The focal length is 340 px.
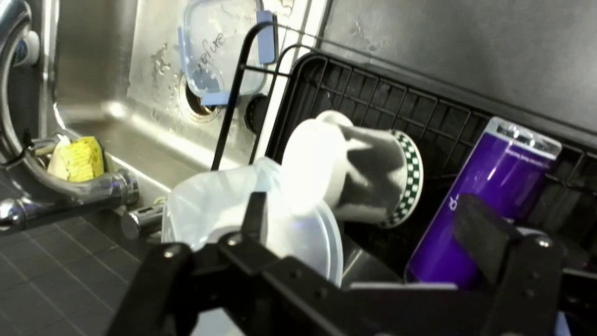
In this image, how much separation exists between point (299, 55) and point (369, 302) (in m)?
0.35

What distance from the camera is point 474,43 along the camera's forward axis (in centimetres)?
31.1

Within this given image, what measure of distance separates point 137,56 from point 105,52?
6.1cm

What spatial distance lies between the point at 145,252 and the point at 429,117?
1.679 ft

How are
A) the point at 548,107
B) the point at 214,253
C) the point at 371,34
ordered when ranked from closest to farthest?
the point at 214,253 → the point at 548,107 → the point at 371,34

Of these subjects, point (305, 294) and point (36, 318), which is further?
point (36, 318)

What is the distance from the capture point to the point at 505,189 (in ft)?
0.77

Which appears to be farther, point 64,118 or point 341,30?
point 64,118

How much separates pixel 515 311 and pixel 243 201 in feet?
0.71

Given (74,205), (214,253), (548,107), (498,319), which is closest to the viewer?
(498,319)

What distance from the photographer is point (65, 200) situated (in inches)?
18.95

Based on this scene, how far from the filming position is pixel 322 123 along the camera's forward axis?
25.1cm

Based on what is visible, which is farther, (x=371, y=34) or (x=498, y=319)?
(x=371, y=34)

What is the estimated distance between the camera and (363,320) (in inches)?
2.83

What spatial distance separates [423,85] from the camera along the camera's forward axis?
0.34 metres

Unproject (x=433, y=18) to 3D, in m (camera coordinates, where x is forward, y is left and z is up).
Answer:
(0.323, -0.127, 0.141)

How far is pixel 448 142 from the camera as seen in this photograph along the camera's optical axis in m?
0.30

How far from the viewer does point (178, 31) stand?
62.1cm

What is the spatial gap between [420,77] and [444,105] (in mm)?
54

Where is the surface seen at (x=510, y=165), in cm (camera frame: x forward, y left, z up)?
(23.0, -14.1, 0.2)

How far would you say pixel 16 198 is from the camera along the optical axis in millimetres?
437

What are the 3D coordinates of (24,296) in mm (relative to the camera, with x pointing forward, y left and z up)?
(481, 384, -180)

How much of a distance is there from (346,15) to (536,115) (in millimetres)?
205
